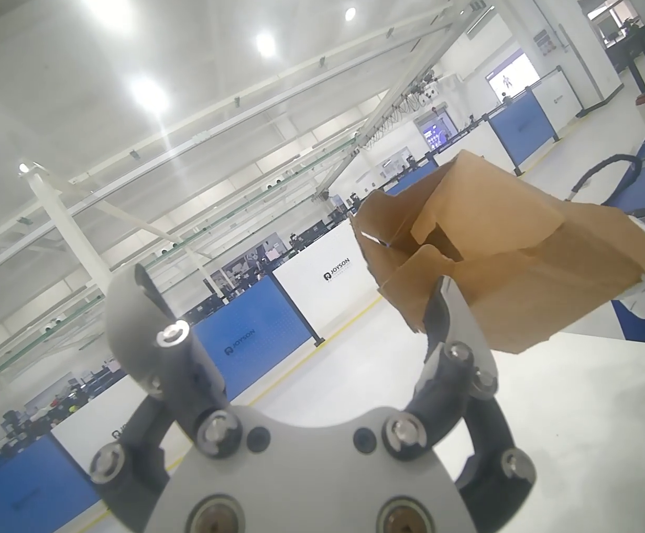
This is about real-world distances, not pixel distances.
how far is it the spot at pixel 152,252 to the spot at pixel 367,33
Answer: Around 6.04 m.
Could you work out the distance between the table @ 566,408 and the carton @ 518,267?
Answer: Around 0.49 m.
What's the z-distance of the spot at pixel 367,33 from the camera?
Answer: Around 4.52 m.
How far off is the spot at pixel 107,437 from whoever took this picture?
Answer: Around 2.51 m.
How far apart are the spot at pixel 106,108 and the spot at pixel 250,235 in real space, point to point?
Answer: Around 3.32 m.
what depth is the table @ 566,408 at
Answer: Around 0.40 m.
Could you estimate how far the carton @ 518,267 is from the camera?
Answer: Around 0.12 m.
